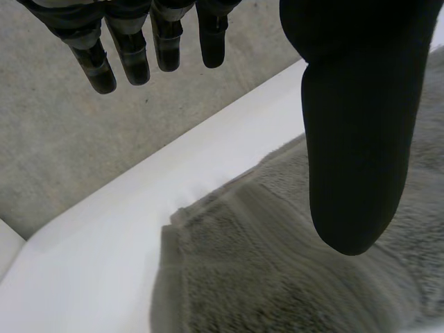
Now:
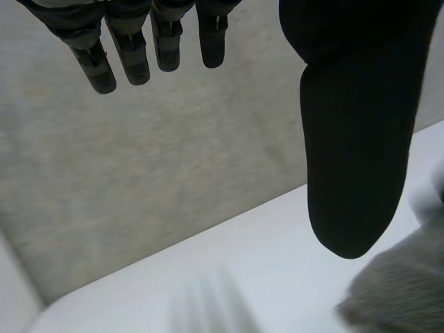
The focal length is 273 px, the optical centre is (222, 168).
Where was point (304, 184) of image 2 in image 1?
[276, 74]
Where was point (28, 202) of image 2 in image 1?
out of view
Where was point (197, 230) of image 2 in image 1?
[171, 137]
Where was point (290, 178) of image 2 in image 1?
[260, 69]
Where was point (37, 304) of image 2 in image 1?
[17, 237]
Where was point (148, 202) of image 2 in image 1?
[111, 113]
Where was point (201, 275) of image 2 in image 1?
[185, 169]
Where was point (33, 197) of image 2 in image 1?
out of view
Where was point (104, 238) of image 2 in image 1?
[72, 159]
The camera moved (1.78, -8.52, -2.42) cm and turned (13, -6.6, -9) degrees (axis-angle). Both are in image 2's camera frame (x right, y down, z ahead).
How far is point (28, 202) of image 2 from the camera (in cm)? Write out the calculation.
In image 1: out of view, so can't triangulate
Estimated depth: about 54.8 cm
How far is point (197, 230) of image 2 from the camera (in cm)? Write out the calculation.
In image 1: (171, 137)
Lens distortion: small
Corrected for the turn = (171, 137) rotated by (-13, 6.6, 9) degrees = (204, 194)
Parallax in y = 194 - 230 = -36 px
Pixels from centre = 194 - 168 = 26 px
Depth = (focal length * move down - pixels from centre * move ahead) / parallax = (273 * (-8.52) - 26 * (-2.42)) / (-36) = (-2325.96 - (-62.92)) / (-36) = -2263.04 / (-36) = 62.9 cm
